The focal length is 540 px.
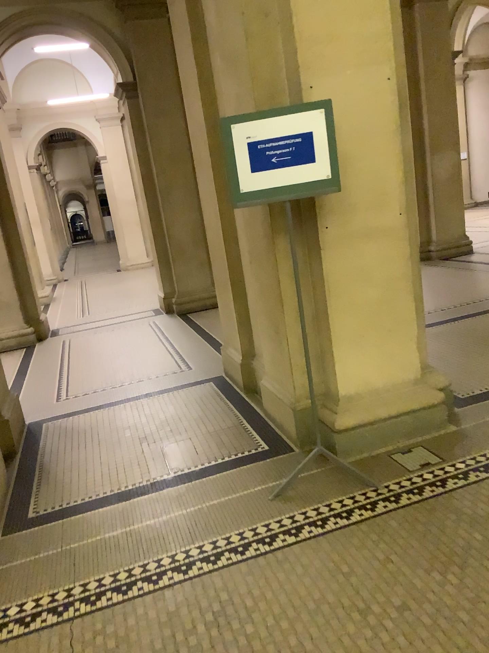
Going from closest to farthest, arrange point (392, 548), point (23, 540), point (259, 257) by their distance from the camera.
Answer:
1. point (392, 548)
2. point (23, 540)
3. point (259, 257)

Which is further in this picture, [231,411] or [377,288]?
[231,411]

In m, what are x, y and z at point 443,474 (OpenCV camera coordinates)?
(0.97, 0.75, 2.62)

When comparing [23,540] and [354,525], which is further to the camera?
[23,540]

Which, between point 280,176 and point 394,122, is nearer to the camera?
point 280,176

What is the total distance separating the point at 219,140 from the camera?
12.1 feet

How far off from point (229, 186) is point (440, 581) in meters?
2.56

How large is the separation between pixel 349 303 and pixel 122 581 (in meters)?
1.73

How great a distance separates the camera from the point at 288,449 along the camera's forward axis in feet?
10.6

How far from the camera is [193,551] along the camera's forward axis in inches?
92.1

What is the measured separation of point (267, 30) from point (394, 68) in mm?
682

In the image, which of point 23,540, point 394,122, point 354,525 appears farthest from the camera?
point 394,122

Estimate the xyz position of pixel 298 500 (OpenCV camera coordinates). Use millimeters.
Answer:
(264, 870, 2607)

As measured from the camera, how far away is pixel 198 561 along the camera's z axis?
227 cm

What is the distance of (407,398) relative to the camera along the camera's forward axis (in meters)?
3.08

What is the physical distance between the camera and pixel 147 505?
276 centimetres

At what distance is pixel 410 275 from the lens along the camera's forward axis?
300cm

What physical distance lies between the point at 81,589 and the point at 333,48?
2.71 metres

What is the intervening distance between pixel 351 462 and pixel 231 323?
1752 millimetres

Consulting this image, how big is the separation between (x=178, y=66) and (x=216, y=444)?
2938mm

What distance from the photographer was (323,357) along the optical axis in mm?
2982

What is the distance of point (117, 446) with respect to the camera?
11.6 ft

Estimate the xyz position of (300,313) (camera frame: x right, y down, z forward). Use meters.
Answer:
(0.31, -0.03, 2.96)
